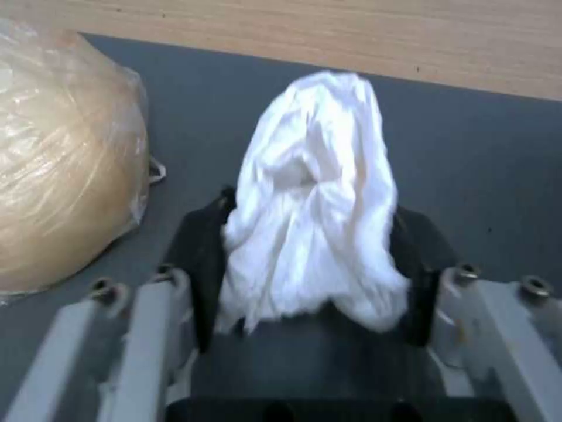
### Quick one: depth of the crumpled white tissue seen at (x=316, y=199)? (in centimeters) A rough figure will do.
11

### Tell me: the point at (x=266, y=140) or the point at (x=221, y=153), which is nearer the camera?
point at (x=266, y=140)

### How much distance lies between the point at (x=168, y=271) and the point at (x=266, y=140), point to point? (in centimeters) A rough figure will do.
5

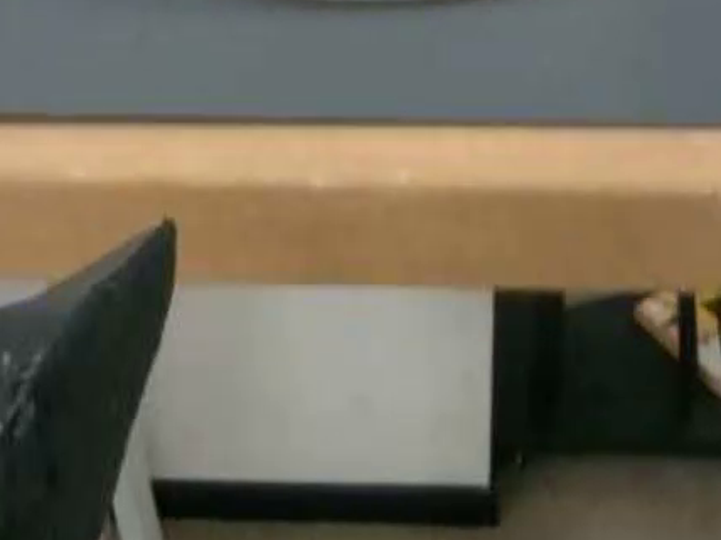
### Quick one: depth of the point at (x=368, y=349)? (in centimeters) A rough figure will do.
109

### Tell me: the point at (x=357, y=167) or the point at (x=580, y=365), which is nearer the camera?
point at (x=357, y=167)

### How much distance lies between the point at (x=398, y=451) and the point at (x=679, y=471), point to point? (in centimeters) A rough figure will do.
43

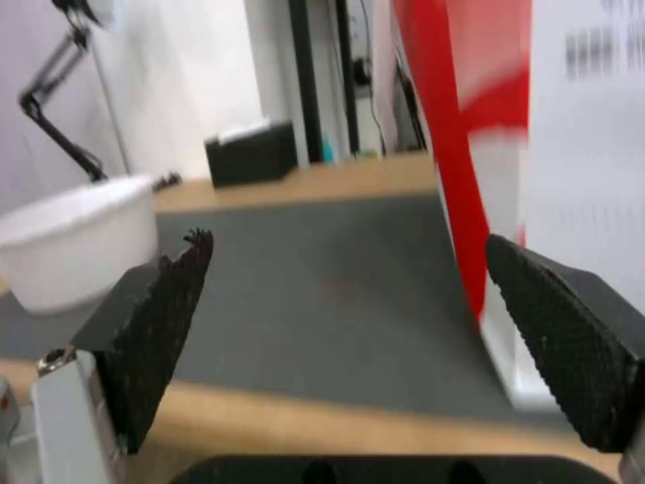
### Quick one: depth of the point at (x=219, y=157)? (in centimeters) A rough figure will do.
83

### Tell me: the bag seen at (x=470, y=169) or the blurred bowl seen at (x=74, y=238), which is nearer the camera?
bag

### How much distance lies between the point at (x=621, y=147) and the point at (x=390, y=398), point to point? (in centimeters) A rough figure will do.
19

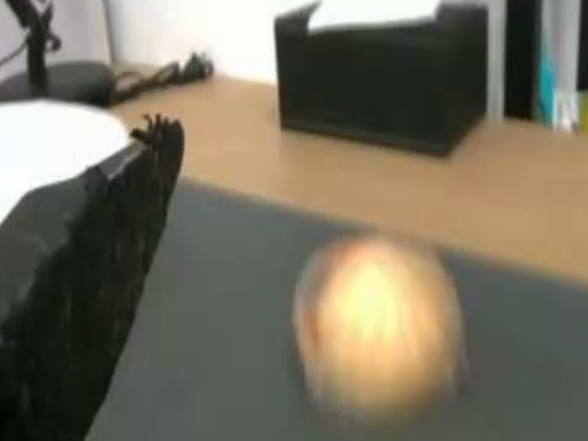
### Quick one: depth of the point at (x=176, y=234)? (in centimeters) A rough figure will do.
51

### Tell me: the point at (x=381, y=375) or the black tissue box seen at (x=384, y=73), which is nearer the camera?
point at (x=381, y=375)

### How much distance lies between the point at (x=295, y=123) and the black tissue box seen at (x=384, y=73), point to point? (in centimeters) A rough figure will do.
12

